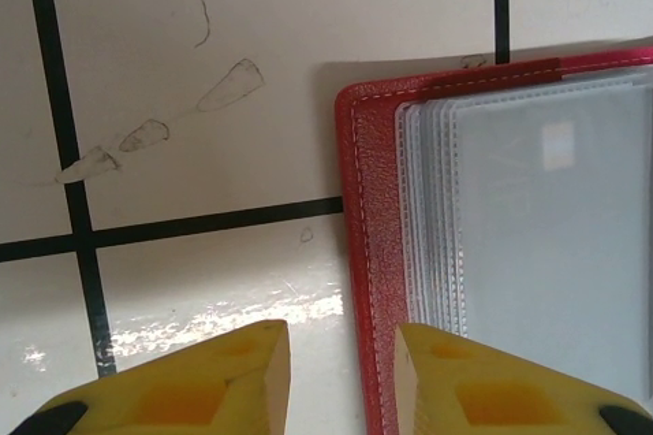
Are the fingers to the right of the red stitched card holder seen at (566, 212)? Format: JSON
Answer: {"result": false}
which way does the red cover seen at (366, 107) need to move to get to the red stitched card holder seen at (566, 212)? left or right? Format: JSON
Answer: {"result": "right"}
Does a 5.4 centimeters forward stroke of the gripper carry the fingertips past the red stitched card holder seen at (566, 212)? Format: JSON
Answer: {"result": true}
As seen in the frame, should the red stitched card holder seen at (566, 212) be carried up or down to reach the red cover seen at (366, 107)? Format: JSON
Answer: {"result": "up"}
